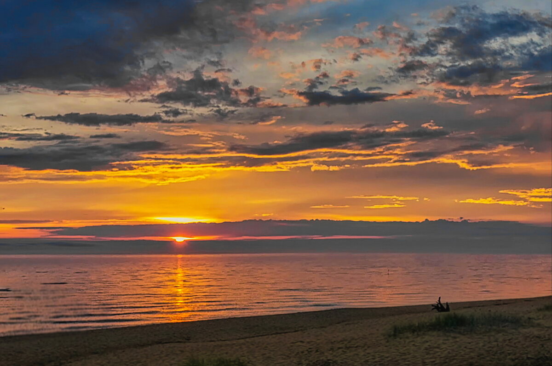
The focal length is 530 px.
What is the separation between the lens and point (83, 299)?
70125mm

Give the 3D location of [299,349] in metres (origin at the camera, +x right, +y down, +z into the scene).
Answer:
(1.15, 8.12, 25.97)

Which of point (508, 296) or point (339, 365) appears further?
point (508, 296)

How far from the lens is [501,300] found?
60625 millimetres

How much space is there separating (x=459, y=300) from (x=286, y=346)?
45565 millimetres

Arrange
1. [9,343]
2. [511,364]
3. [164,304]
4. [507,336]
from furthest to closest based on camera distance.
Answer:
[164,304], [9,343], [507,336], [511,364]

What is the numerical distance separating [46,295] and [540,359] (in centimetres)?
7428

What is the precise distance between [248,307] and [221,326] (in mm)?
16939

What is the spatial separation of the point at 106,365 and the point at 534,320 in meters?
22.8

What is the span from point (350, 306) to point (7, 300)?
149ft

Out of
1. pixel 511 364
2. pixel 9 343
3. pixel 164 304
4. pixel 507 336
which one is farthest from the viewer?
pixel 164 304

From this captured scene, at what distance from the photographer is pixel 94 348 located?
32.7 metres

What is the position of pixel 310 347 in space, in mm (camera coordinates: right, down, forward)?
(1700, 8085, 26141)

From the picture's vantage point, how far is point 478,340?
23.9 m

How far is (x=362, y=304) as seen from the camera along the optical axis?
6100cm

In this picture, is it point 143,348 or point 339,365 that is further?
point 143,348

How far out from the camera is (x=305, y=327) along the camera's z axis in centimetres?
4044

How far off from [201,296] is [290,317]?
29.5 m

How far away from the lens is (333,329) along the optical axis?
1283 inches

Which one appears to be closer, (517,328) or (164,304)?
(517,328)

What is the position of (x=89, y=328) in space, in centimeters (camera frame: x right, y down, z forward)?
(-1549, 1214, 4444)

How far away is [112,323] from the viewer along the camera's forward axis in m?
46.8

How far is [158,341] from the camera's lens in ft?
114
